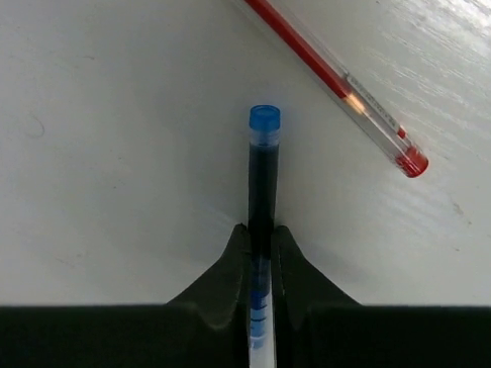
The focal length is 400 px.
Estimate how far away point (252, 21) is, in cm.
10.9
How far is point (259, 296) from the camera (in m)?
0.096
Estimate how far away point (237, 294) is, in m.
0.083
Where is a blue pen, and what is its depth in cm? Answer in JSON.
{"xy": [264, 116], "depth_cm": 11.8}
